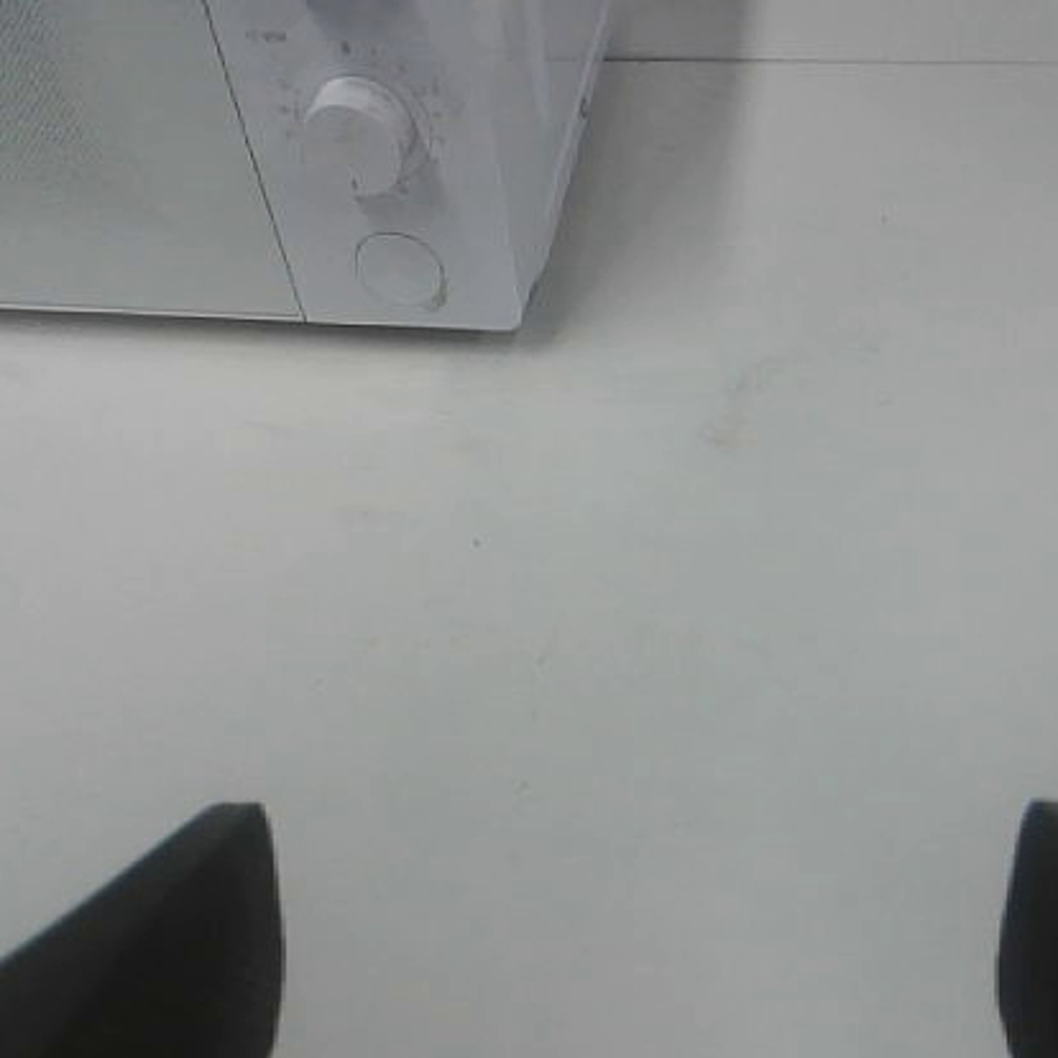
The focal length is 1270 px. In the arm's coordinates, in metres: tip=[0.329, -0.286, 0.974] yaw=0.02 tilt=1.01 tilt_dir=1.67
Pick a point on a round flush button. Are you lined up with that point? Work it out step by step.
Round flush button: at (397, 267)
Going straight down, the gripper lands: below the image
Offset right in the image ≈ -0.113 m
Offset up in the image ≈ 0.347 m
Image right, in the arm's axes = (cos(yaw), sin(yaw)) = (cos(0.02), sin(0.02)) = (1.000, 0.020)
Image up, in the arm's axes = (-sin(yaw), cos(yaw)) = (-0.020, 1.000)
Move = offset right × image right + offset up × image up = -0.113 × (1.000, 0.020) + 0.347 × (-0.020, 1.000) = (-0.120, 0.345) m
Goal = tip + move = (0.329, -0.286) + (-0.120, 0.345) = (0.209, 0.059) m
Distance to move = √((-0.120)² + 0.345²) = 0.365 m
Lined up (within 0.02 m)? 0.365 ≥ 0.02, so no
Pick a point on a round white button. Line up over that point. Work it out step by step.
Round white button: at (364, 146)
Going straight down, the gripper lands: below the image
Offset right in the image ≈ -0.106 m
Offset up in the image ≈ 0.335 m
Image right, in the arm's axes = (cos(yaw), sin(yaw)) = (cos(0.02), sin(0.02)) = (1.000, 0.020)
Image up, in the arm's axes = (-sin(yaw), cos(yaw)) = (-0.020, 1.000)
Move = offset right × image right + offset up × image up = -0.106 × (1.000, 0.020) + 0.335 × (-0.020, 1.000) = (-0.113, 0.333) m
Goal = tip + move = (0.329, -0.286) + (-0.113, 0.333) = (0.216, 0.047) m
Distance to move = √((-0.113)² + 0.333²) = 0.352 m
Lined up to begin with (within 0.02 m)? 0.352 ≥ 0.02, so no
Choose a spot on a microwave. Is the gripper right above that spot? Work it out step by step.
Microwave: at (244, 159)
Going straight down, the gripper lands: below the image
Offset right in the image ≈ -0.159 m
Offset up in the image ≈ 0.357 m
Image right, in the arm's axes = (cos(yaw), sin(yaw)) = (cos(0.02), sin(0.02)) = (1.000, 0.020)
Image up, in the arm's axes = (-sin(yaw), cos(yaw)) = (-0.020, 1.000)
Move = offset right × image right + offset up × image up = -0.159 × (1.000, 0.020) + 0.357 × (-0.020, 1.000) = (-0.166, 0.354) m
Goal = tip + move = (0.329, -0.286) + (-0.166, 0.354) = (0.163, 0.068) m
Distance to move = √((-0.166)² + 0.354²) = 0.391 m
Lined up (within 0.02 m)? 0.391 ≥ 0.02, so no
